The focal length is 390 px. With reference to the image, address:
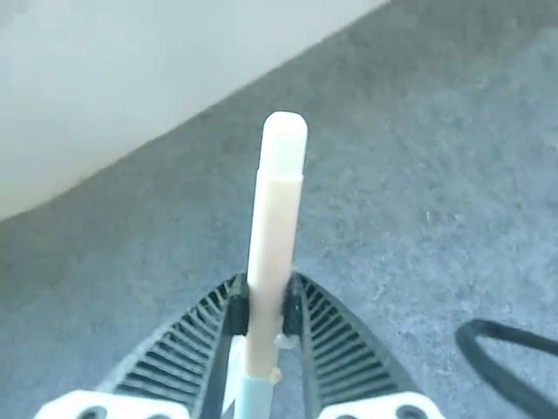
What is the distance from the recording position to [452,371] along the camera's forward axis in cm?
29.7

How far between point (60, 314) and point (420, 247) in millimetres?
472

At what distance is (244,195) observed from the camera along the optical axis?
43.1 cm

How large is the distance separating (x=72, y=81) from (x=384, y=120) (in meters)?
0.326

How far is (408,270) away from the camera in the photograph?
33.0cm

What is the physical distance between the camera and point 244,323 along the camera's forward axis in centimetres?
12.6

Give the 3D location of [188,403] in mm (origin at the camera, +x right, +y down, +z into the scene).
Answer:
(-20, 39, 79)

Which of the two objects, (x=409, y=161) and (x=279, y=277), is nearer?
(x=279, y=277)

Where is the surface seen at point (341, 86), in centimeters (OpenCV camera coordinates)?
(5.3, -12.7, 40.7)

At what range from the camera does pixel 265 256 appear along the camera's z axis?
0.123 m

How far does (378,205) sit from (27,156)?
45.7cm

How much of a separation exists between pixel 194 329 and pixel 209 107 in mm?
430

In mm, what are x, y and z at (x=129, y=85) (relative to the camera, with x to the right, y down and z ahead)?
(-178, -139, 439)

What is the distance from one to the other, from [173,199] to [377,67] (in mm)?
278

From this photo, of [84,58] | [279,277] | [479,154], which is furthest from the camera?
[84,58]

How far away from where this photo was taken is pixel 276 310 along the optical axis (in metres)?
0.130

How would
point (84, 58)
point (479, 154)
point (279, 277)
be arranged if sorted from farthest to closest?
point (84, 58), point (479, 154), point (279, 277)

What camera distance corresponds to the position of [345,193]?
1.232 feet

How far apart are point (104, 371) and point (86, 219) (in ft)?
0.682

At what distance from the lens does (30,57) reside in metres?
0.375

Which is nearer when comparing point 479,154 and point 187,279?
point 479,154

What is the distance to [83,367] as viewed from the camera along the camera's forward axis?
1.572 feet

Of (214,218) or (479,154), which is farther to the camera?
(214,218)
